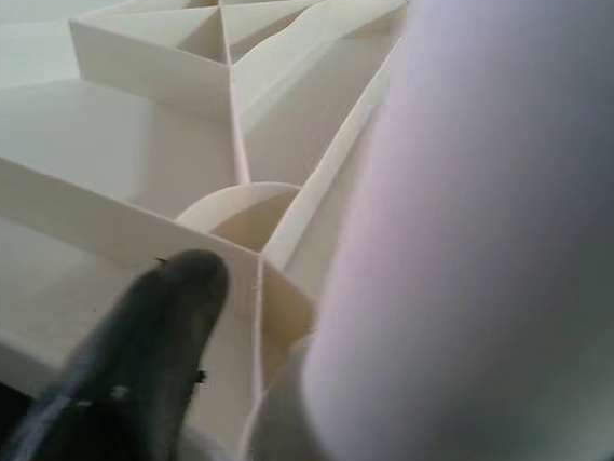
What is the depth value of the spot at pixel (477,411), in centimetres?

Close to 7.8 centimetres.

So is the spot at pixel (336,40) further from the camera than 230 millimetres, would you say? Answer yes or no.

Yes

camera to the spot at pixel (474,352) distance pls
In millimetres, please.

About 65 millimetres from the camera.

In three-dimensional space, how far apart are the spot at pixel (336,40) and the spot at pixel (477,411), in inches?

Looks like 10.7 inches.

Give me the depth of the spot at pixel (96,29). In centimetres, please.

21.3 centimetres, roughly.

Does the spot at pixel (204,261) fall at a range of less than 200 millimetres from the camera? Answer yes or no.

Yes

